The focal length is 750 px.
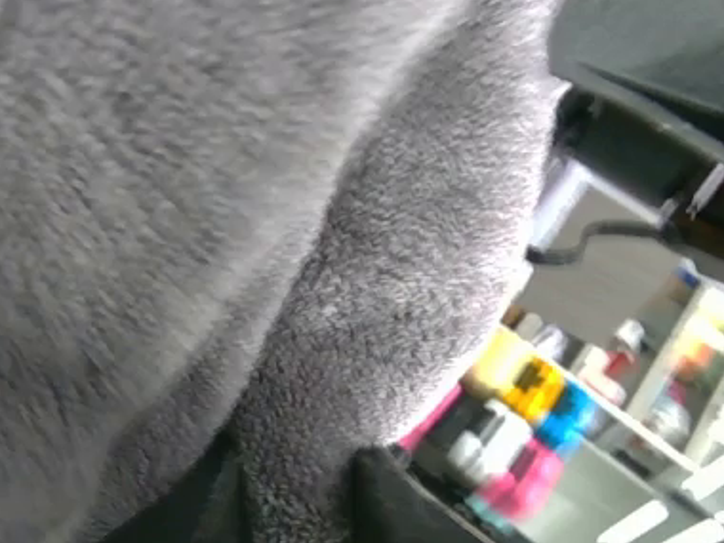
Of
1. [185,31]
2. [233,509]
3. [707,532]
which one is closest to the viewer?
[185,31]

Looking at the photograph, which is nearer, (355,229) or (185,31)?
(185,31)

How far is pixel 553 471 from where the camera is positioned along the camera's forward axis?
413.5cm

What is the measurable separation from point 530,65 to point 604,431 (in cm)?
427.2

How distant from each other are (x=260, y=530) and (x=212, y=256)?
0.049 meters

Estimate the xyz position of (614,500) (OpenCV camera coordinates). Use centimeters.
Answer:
(135.2, 123.2, 400.1)

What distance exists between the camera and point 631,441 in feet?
13.267

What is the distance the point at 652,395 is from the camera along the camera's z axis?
3.978m

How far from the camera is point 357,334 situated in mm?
119

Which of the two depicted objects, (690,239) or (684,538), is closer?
(690,239)

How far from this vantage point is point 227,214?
10.4cm

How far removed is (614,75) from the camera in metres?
0.135

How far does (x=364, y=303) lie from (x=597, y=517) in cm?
430.6

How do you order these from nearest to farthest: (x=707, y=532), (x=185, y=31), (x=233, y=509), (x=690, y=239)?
(x=185, y=31)
(x=233, y=509)
(x=690, y=239)
(x=707, y=532)

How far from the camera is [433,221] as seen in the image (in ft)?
0.392

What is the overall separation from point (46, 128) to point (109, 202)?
0.040ft

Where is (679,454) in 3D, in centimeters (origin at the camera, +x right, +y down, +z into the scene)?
(164.3, 95.5, 391.2)

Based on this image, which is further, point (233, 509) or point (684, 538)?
point (684, 538)

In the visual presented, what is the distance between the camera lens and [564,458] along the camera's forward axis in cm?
414.4

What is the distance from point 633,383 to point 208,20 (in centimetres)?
421.5

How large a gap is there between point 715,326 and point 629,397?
0.547 metres

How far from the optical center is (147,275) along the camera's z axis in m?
0.103

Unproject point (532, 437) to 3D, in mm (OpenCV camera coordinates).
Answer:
(954, 937, 4200)
